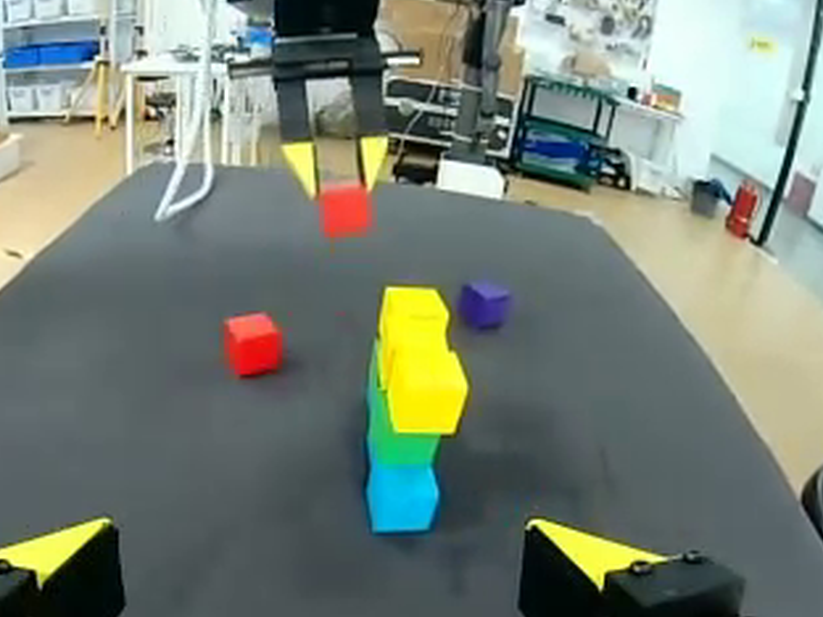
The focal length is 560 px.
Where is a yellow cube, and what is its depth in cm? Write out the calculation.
Pixel: (426, 391)
Endpoints: (427, 344), (427, 433)
Size in pixels = 433 − 344 = 89 px
Actual size ≈ 4.3 cm
Depth = focal length × actual size / size in pixels = 560 × 4.3 / 89 = 27.1 cm
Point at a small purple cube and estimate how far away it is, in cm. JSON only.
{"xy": [486, 301], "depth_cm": 45.9}
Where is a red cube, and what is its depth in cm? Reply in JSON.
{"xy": [251, 338], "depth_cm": 37.4}
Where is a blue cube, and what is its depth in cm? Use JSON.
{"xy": [404, 497], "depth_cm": 27.3}
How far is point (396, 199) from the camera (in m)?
0.721
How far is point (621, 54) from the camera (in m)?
3.835
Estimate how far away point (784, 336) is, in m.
2.212
